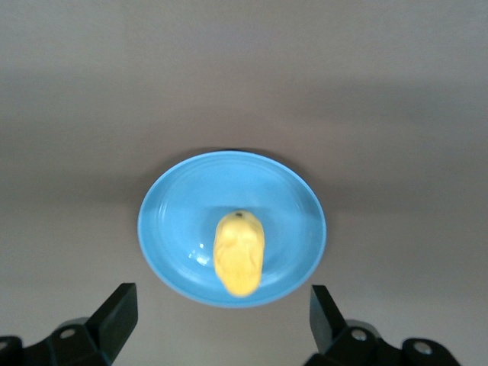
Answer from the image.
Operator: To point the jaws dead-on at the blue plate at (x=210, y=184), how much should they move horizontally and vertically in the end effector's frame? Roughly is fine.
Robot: left by 2 cm, up by 4 cm
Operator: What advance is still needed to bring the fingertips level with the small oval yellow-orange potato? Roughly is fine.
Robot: 12 cm
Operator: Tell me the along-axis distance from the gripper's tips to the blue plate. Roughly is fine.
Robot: 15 cm
